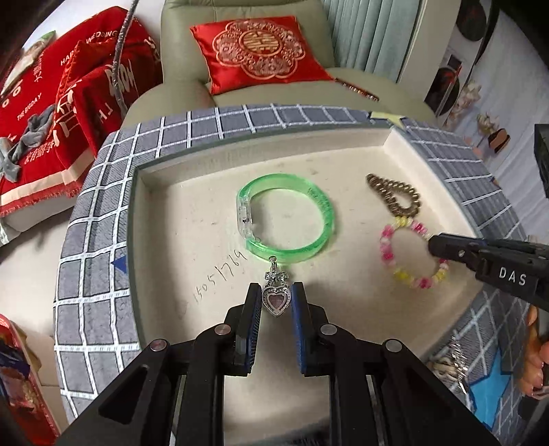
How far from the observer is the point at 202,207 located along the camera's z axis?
16.8 centimetres

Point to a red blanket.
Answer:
[50, 99]

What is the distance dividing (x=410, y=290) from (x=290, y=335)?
10.5 centimetres

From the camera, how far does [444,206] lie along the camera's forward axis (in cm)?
18.0

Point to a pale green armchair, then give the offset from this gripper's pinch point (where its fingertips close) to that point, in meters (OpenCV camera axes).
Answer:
(247, 86), offset (-0.088, -0.480, 0.389)

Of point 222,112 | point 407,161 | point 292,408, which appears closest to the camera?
point 292,408

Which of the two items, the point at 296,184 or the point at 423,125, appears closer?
the point at 296,184

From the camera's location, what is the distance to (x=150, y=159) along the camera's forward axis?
0.20m

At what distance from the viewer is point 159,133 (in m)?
0.23

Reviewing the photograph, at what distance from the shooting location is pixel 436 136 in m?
0.30

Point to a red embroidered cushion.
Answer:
[261, 51]

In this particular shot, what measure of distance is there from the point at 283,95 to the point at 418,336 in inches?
23.33

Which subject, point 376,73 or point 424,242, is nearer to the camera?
point 424,242

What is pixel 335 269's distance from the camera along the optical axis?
0.491ft

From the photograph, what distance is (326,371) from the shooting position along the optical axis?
6.3 cm

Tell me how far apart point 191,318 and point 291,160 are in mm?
167

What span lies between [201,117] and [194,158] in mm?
123

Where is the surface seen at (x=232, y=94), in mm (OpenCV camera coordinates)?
(-128, -403, 506)

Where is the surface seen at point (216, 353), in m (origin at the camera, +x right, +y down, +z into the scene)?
(-0.021, 0.041, 0.063)

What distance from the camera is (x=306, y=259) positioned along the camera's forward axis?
0.498ft
